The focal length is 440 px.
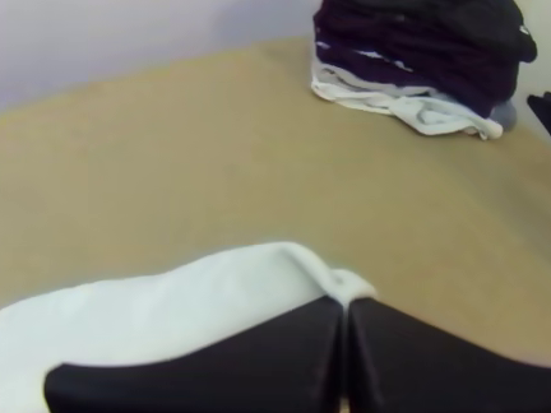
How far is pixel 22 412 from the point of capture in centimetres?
25.3

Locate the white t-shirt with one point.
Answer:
(197, 302)

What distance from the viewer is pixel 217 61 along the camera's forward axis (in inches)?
25.65

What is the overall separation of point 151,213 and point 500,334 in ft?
1.197

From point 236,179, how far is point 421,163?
0.806 feet

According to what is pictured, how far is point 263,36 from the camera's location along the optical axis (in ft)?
2.867

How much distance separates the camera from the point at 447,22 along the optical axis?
0.533m

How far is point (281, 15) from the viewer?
0.866 metres

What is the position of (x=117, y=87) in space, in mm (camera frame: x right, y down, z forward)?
(-221, -160, 564)

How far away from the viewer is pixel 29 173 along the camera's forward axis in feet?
1.408

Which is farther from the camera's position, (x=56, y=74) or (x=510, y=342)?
(x=56, y=74)

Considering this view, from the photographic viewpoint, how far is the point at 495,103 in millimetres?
602

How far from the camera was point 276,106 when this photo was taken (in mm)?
588

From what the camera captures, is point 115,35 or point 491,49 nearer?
point 491,49

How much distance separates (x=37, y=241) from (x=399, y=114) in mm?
490

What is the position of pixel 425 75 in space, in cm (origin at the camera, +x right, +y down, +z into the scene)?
(21.2, -18.9, 58.7)

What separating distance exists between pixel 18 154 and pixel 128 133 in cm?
13.8

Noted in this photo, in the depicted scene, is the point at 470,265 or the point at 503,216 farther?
the point at 503,216
